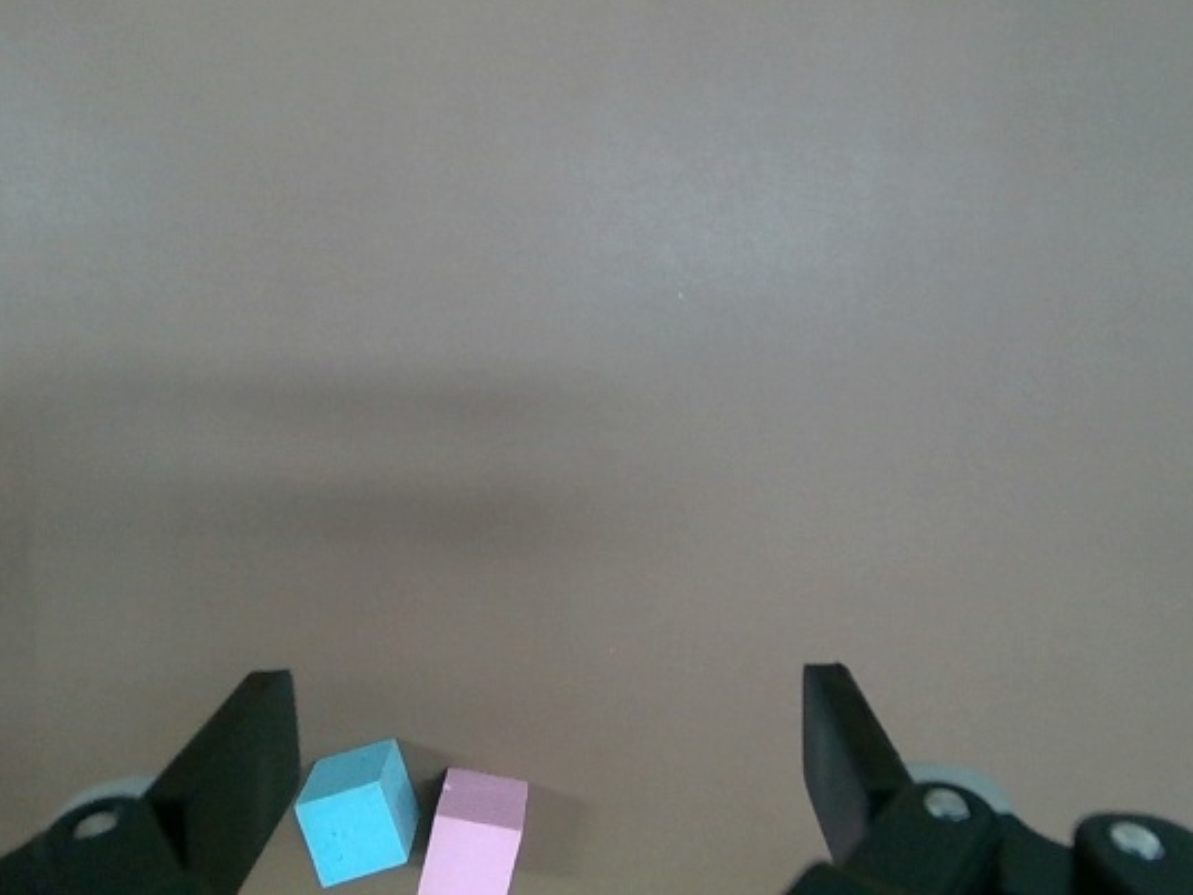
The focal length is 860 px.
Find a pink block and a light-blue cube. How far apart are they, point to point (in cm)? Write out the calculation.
Pink block: pixel (477, 833), depth ≈ 57.1 cm
Light-blue cube: pixel (359, 815), depth ≈ 56.8 cm
Offset in the image plane ≈ 7.9 cm
Depth offset = 57.1 − 56.8 = 0.3 cm
Distance = √(offset in the image plane² + depth offset²) = √(7.9² + 0.3²) = 7.9 cm
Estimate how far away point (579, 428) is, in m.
0.600
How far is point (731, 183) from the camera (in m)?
0.587
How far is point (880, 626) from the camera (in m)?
0.618
